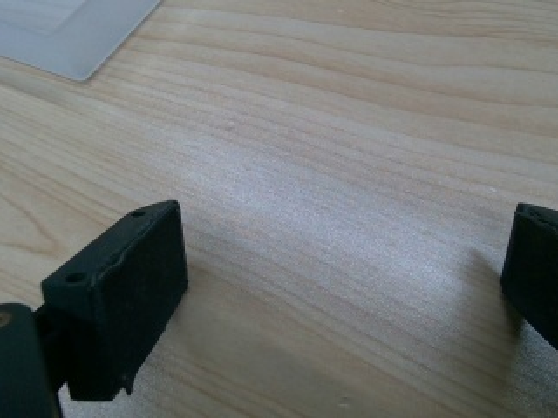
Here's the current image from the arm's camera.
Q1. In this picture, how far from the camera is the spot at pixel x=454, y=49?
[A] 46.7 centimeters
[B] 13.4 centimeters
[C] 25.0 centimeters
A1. [B]

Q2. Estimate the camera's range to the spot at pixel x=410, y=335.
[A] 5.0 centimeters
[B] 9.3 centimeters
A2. [B]

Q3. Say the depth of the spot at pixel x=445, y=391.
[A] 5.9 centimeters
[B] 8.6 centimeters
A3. [B]

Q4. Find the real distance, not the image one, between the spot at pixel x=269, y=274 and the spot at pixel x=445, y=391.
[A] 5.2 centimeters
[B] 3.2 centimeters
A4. [A]

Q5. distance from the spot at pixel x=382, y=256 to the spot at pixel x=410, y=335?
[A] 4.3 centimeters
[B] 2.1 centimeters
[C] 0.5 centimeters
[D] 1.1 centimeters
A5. [B]

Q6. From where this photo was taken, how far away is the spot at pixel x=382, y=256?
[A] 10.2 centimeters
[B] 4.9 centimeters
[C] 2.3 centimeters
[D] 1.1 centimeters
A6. [A]

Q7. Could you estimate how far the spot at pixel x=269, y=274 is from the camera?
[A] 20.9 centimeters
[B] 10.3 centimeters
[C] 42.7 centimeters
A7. [B]

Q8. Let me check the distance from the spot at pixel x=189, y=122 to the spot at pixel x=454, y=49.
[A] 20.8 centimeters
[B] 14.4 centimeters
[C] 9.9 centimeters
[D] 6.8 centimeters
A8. [C]

